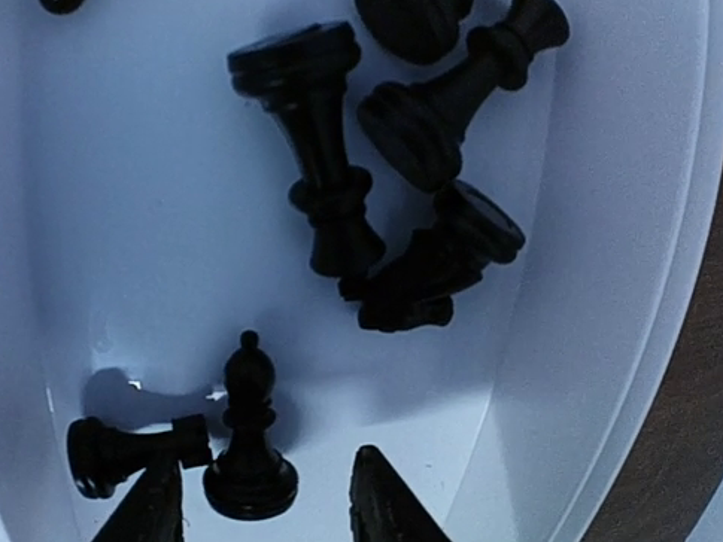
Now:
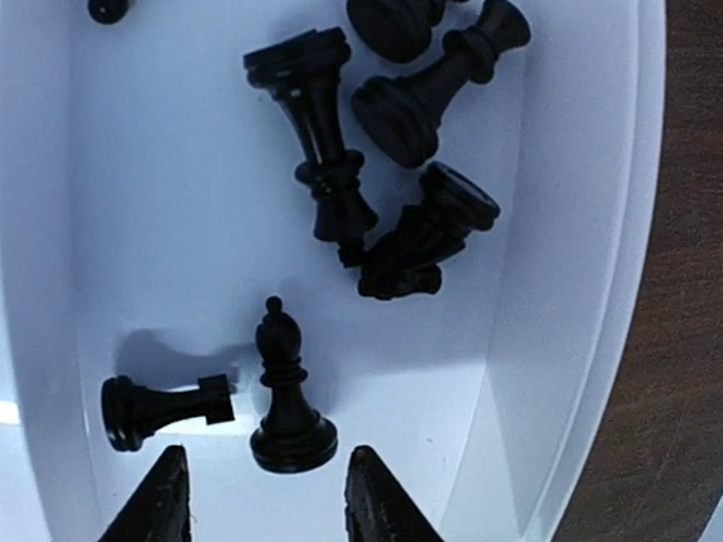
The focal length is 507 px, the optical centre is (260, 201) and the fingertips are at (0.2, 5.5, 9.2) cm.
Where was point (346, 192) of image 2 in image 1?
[350, 220]
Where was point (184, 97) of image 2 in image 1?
[155, 102]
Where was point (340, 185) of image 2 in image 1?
[343, 211]
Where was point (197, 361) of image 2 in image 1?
[170, 400]
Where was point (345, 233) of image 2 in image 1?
[348, 267]
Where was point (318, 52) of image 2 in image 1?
[320, 58]
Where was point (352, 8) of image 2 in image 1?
out of view
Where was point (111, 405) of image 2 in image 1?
[77, 451]
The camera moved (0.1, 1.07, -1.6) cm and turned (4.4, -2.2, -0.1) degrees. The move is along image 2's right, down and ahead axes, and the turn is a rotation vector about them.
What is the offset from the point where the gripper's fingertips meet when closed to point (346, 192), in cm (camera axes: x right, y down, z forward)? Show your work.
Same point in image 1: (350, 220)
Lens distortion: small
Without the rotation = (350, 220) rotated by (-4.4, 2.2, 0.1) degrees = (371, 260)
Disparity in y = 260 − 192 = 68 px
Pixels from centre = 260 − 201 = 59 px
Depth = (focal length × move down − pixels from centre × move ahead) / disparity = (507 × 1.07 − 59 × (-1.6)) / 68 = (542.49 − (-94.4)) / 68 = 636.89 / 68 = 9.4 cm
Right of the camera = (x − centre x) × depth / focal length = (346 − 260) × 9.4 / 507 = 1.6 cm
Down from the camera = (y − centre y) × depth / focal length = (192 − 201) × 9.4 / 507 = -0.2 cm
From the fingertips = (right, down, depth) − fingertips = (1.6, -0.2, 9.4) − (0.2, 5.5, 9.2) = (1.4, -5.7, 0.2) cm
Between the fingers? no
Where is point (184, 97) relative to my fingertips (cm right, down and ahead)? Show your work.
Same point in image 1: (155, 102)
Lens distortion: small
Without the rotation = (155, 102) rotated by (-4.4, 2.2, 0.1) degrees = (176, 142)
Disparity in y = 142 − 97 = 45 px
Pixels from centre = 142 − 201 = -59 px
Depth = (focal length × move down − pixels from centre × move ahead) / disparity = (507 × 1.07 − (-59) × (-1.6)) / 45 = (542.49 − 94.4) / 45 = 448.09 / 45 = 10.0 cm
Right of the camera = (x − centre x) × depth / focal length = (184 − 260) × 10.0 / 507 = -1.5 cm
Down from the camera = (y − centre y) × depth / focal length = (97 − 201) × 10.0 / 507 = -2.1 cm
From the fingertips = (right, down, depth) − fingertips = (-1.5, -2.1, 10.0) − (0.2, 5.5, 9.2) = (-1.7, -7.6, 0.8) cm
Between the fingers? no
